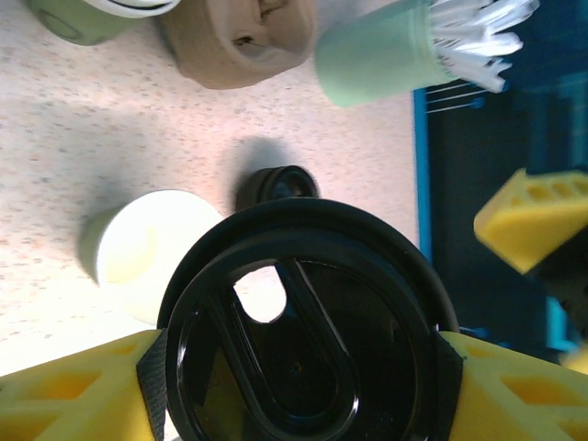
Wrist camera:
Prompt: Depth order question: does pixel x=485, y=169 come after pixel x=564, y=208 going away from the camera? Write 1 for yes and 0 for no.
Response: 1

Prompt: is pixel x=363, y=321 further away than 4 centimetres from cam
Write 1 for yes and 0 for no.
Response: 1

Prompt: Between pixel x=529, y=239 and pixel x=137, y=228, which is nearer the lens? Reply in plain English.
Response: That would be pixel x=529, y=239.

